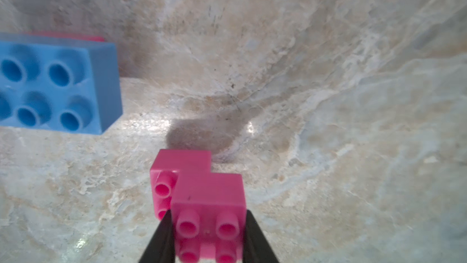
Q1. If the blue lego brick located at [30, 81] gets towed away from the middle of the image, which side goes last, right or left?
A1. Right

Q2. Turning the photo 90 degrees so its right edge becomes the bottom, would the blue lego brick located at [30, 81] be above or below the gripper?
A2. Above

